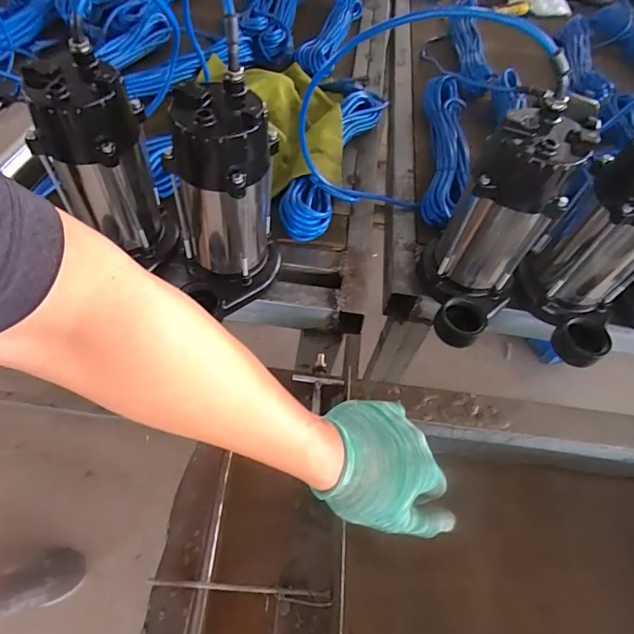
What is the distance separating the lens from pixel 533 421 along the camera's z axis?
0.514 m

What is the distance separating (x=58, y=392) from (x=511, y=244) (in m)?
1.056

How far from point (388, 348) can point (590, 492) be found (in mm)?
308

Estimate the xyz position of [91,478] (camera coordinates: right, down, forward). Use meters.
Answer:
(-0.614, 0.431, 1.217)

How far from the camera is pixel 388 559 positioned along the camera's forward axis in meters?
0.557

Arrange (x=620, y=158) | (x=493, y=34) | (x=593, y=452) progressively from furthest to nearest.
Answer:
(x=493, y=34)
(x=593, y=452)
(x=620, y=158)

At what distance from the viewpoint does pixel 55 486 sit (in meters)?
1.181

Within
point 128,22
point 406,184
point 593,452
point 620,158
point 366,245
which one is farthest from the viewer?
point 128,22

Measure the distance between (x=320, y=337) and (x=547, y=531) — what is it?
0.351 m

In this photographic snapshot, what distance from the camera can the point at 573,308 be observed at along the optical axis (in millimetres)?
581

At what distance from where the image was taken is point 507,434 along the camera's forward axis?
20.24 inches

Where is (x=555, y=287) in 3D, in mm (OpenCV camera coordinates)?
(290, -39, 559)

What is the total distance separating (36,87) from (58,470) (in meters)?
1.110

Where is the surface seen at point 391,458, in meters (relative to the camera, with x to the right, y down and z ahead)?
(0.061, 0.118, 0.389)

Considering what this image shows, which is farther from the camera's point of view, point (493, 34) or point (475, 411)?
point (493, 34)

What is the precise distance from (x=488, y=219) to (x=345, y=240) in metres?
0.207

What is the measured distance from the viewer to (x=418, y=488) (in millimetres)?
385

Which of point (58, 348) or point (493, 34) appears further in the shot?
point (493, 34)

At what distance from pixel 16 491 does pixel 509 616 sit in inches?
46.16

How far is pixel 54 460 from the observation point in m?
1.217

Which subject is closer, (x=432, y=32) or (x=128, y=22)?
(x=128, y=22)

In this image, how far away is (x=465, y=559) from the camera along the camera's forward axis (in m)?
0.555

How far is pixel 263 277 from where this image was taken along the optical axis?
551mm
